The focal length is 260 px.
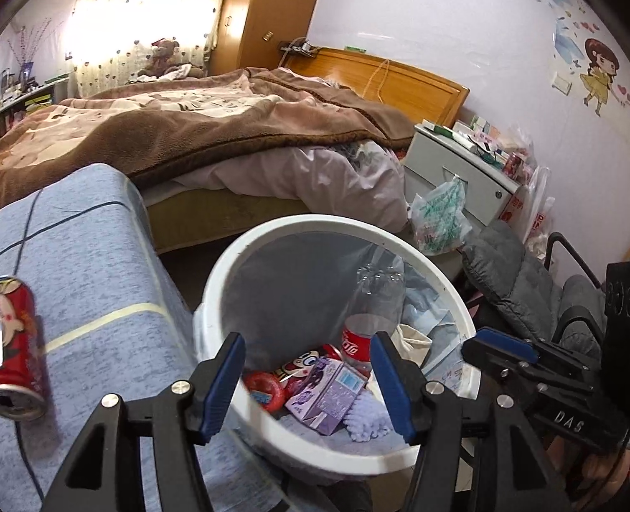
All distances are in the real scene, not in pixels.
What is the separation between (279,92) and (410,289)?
1311mm

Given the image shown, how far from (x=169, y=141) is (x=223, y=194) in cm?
17.6

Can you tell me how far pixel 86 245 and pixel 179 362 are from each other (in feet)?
0.491

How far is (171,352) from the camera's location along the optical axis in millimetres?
136

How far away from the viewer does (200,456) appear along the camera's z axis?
0.308 ft

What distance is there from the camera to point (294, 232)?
0.832 ft

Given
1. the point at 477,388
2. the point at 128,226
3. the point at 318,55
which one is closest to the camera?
the point at 477,388

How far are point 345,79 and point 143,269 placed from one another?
1629 mm

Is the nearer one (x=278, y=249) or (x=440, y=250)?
(x=278, y=249)

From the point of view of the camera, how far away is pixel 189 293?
0.541 metres

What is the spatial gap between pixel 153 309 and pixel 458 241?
79.9cm

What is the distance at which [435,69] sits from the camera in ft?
3.239

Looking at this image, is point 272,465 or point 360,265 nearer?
point 272,465

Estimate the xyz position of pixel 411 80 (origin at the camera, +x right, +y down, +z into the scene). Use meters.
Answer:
(0.502, -0.912, 1.029)

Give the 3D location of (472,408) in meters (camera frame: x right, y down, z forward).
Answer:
(0.054, 0.050, 0.063)

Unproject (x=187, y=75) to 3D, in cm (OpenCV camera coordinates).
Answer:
(-110.2, -163.0, 165.9)

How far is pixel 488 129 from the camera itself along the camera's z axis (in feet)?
2.814

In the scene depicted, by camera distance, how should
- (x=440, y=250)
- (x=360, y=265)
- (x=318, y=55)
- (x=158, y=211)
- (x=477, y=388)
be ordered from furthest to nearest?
(x=318, y=55), (x=440, y=250), (x=158, y=211), (x=360, y=265), (x=477, y=388)

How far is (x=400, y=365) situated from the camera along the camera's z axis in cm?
8.8

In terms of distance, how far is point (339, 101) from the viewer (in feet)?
3.371

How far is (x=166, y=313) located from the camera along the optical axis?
16.4 cm

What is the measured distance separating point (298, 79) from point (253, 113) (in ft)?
3.367
